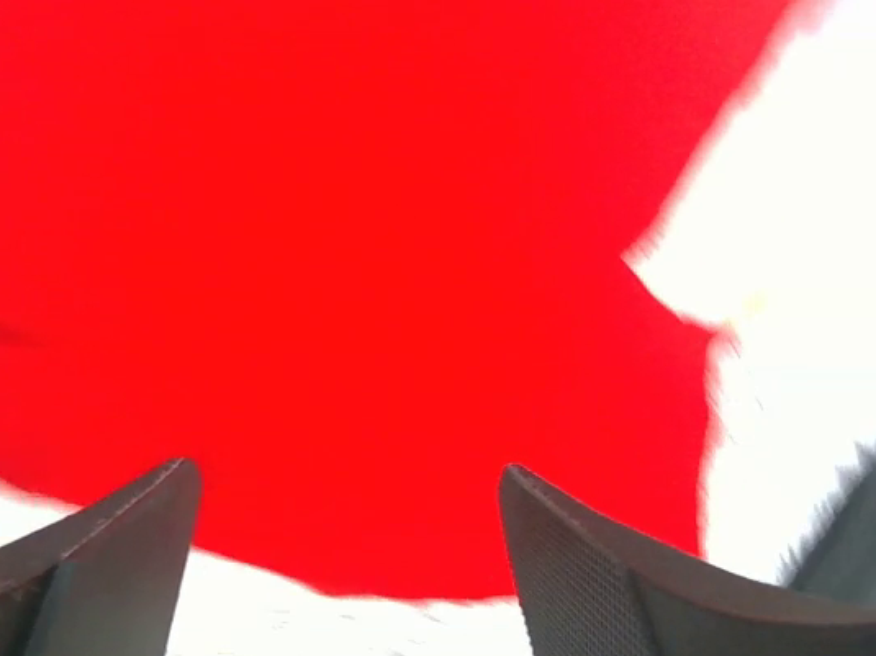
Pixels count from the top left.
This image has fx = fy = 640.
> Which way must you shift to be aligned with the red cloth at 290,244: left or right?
Left
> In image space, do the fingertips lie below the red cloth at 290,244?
Yes
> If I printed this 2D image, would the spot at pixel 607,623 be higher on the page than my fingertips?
No
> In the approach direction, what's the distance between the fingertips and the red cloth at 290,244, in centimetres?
15.1 cm
